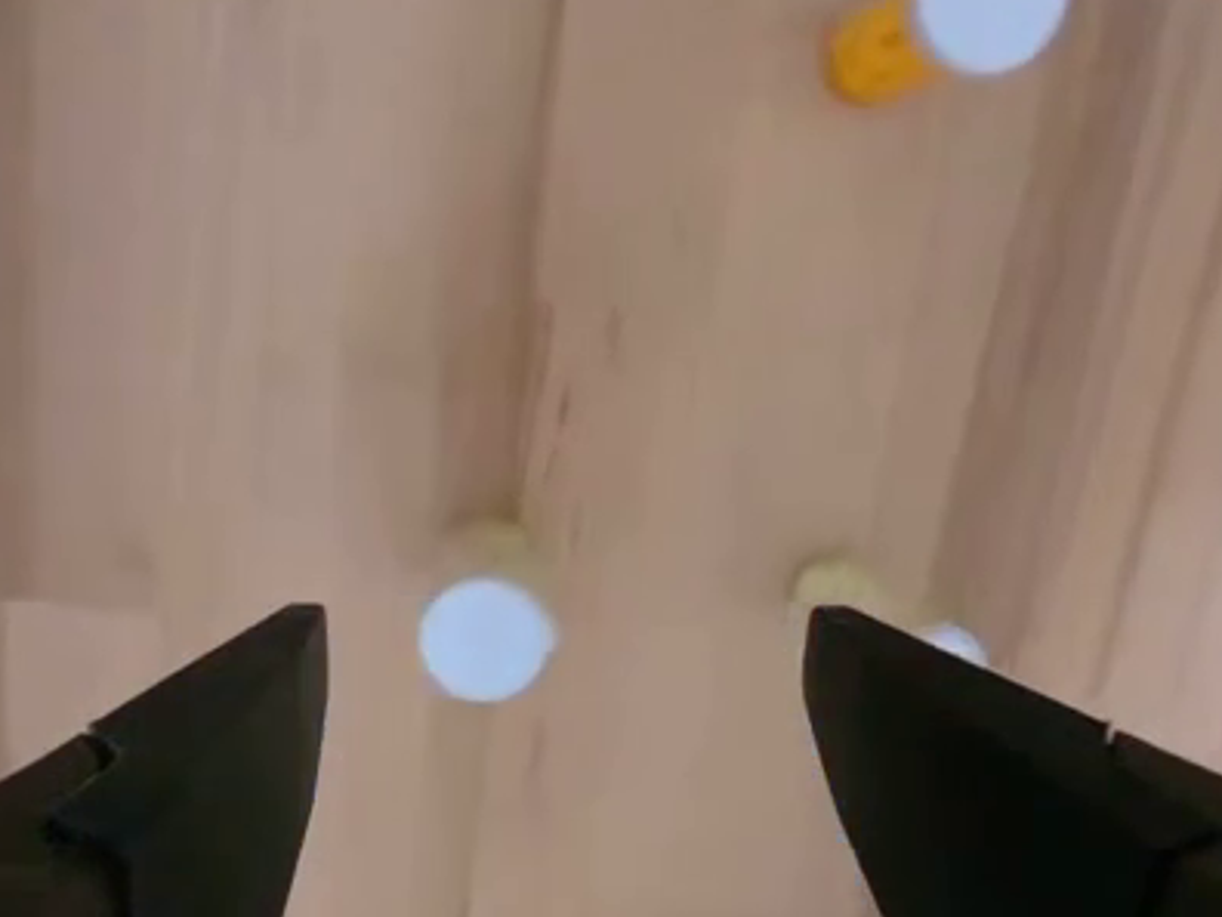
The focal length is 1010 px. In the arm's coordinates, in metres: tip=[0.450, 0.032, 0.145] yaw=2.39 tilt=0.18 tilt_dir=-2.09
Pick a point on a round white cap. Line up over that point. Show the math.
Round white cap: pixel (486, 622)
Going straight down, the gripper lands at: (559, 442)
Offset right in the image ~ -0.015 m
Offset up in the image ~ -0.026 m
Image right, in the arm's axes = (cos(yaw), sin(yaw)) = (cos(2.39), sin(2.39)) = (-0.731, 0.683)
Image up, in the arm's axes = (-sin(yaw), cos(yaw)) = (-0.683, -0.731)
Move = offset right * image right + offset up * image up = -0.015 * (-0.731, 0.683) + (-0.026) * (-0.683, -0.731) = (0.029, 0.009) m
Target = tip + move = (0.450, 0.032) + (0.029, 0.009) = (0.479, 0.041) m
Length of the move = sqrt(0.029**2 + 0.009**2) = 0.030 m
Lined up already (within 0.02 m)? 0.030 >= 0.02, so no
